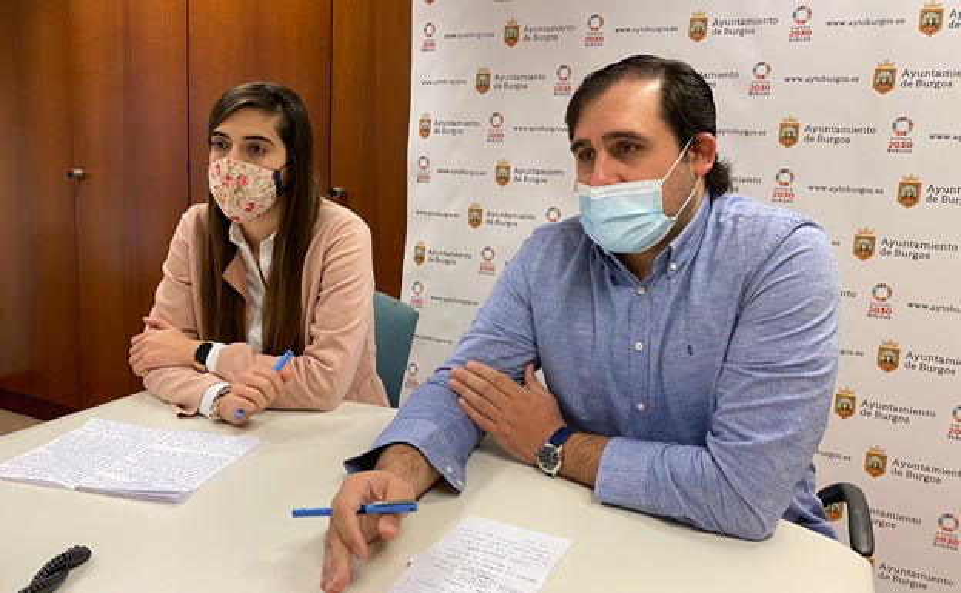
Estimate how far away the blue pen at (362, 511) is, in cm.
103.1
